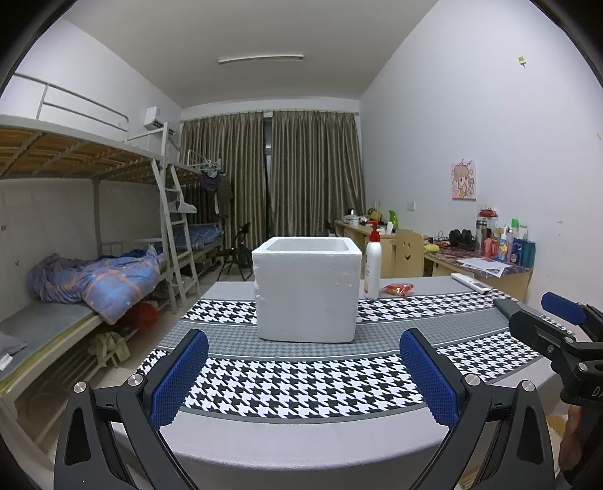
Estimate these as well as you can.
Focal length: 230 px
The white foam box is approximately 0.168 m in width.
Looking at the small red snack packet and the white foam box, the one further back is the small red snack packet.
